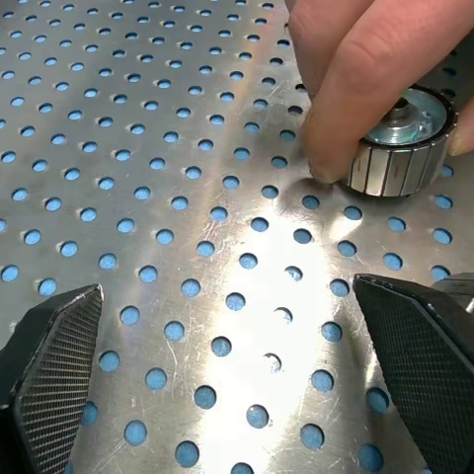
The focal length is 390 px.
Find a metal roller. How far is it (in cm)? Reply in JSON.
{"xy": [400, 158], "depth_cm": 11.5}
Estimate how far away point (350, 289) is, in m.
0.119
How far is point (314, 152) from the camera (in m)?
0.119
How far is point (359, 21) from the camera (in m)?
0.097
